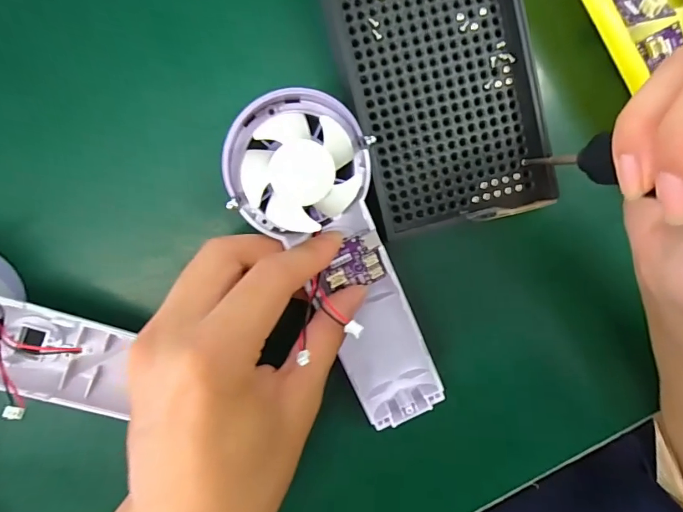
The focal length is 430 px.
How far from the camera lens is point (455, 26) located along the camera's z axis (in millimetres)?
212

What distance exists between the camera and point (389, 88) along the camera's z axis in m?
0.213

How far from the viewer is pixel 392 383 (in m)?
0.242

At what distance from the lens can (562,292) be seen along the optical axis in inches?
10.53

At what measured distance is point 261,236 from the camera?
0.657 feet

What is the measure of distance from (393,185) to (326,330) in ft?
0.264

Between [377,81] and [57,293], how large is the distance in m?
0.206

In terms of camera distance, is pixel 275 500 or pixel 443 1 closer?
pixel 275 500

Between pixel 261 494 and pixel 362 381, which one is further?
pixel 362 381

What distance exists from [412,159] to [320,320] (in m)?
0.093

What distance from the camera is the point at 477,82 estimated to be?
0.710ft

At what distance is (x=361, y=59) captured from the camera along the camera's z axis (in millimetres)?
210

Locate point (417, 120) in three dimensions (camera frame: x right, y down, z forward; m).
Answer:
(0.038, -0.067, 0.216)

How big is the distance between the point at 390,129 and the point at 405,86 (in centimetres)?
2.2

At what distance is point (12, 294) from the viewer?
0.203m

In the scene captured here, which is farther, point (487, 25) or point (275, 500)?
point (487, 25)

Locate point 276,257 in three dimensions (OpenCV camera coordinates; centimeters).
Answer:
(-2.6, 0.1, 17.6)

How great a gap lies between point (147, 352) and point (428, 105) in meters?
0.167

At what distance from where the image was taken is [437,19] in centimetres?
21.1

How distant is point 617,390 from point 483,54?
0.209m

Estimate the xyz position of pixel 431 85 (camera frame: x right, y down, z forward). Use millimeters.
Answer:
(45, -84, 214)
